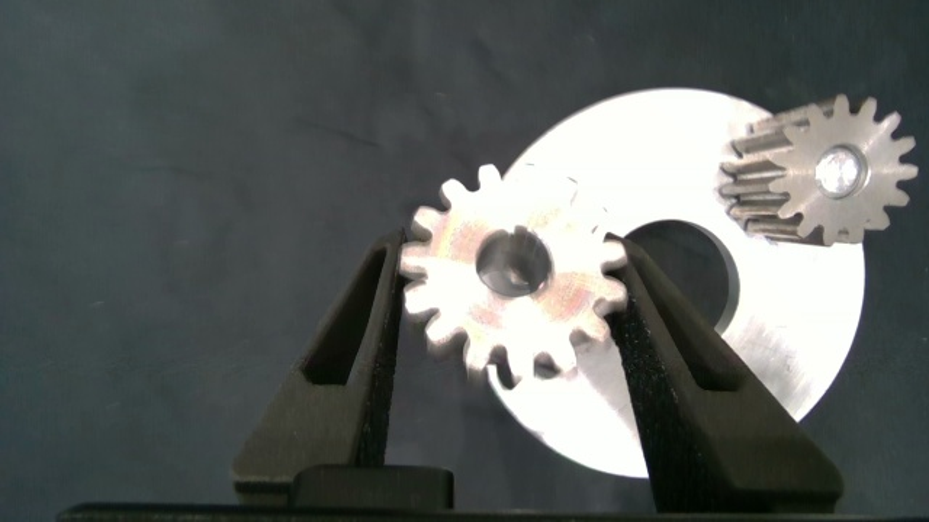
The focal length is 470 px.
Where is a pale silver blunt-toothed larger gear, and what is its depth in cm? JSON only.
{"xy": [511, 290], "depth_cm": 10.5}
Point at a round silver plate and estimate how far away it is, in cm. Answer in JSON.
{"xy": [640, 147], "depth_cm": 14.1}
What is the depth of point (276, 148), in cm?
16.7
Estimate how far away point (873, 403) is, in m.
0.175
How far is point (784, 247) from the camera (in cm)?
15.3
